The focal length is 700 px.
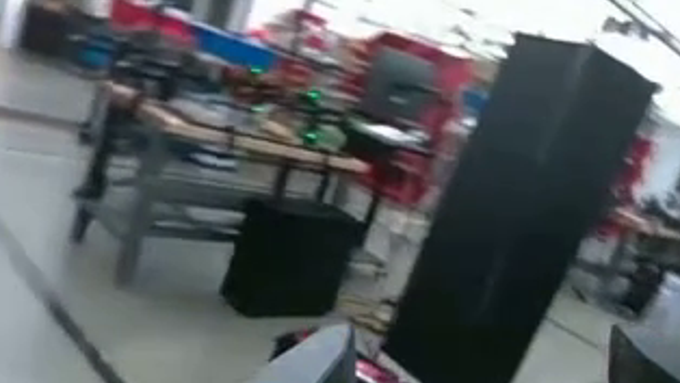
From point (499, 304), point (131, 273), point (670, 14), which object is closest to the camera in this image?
point (499, 304)

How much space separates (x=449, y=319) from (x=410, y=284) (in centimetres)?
29.7

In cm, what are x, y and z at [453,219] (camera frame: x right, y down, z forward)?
(54.5, 13.4, 328.6)

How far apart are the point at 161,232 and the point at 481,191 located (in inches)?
69.54

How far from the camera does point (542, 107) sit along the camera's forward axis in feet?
9.83

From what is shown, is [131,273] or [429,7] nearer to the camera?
[131,273]

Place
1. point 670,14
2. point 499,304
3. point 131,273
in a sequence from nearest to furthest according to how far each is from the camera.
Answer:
point 499,304 → point 131,273 → point 670,14

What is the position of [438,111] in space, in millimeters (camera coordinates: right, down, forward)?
(668, -531, 4675)

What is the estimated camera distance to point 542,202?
305.2 centimetres

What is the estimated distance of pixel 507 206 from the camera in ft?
10.03

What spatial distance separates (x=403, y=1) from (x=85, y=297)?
311.7 centimetres

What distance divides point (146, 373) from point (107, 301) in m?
0.67

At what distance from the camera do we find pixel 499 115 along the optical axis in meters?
3.17

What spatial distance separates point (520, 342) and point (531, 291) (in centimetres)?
29.7

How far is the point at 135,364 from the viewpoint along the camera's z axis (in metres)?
2.90

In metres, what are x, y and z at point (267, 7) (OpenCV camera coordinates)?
(-0.509, -1.344, 5.344)

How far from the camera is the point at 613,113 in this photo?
3.08 meters

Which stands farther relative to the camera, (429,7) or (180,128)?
(429,7)

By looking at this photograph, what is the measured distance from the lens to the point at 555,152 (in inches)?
117.76

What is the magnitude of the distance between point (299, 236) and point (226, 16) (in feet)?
7.78

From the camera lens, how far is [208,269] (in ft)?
13.74

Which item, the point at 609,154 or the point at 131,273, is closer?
the point at 609,154

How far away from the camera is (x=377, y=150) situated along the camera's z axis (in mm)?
4457
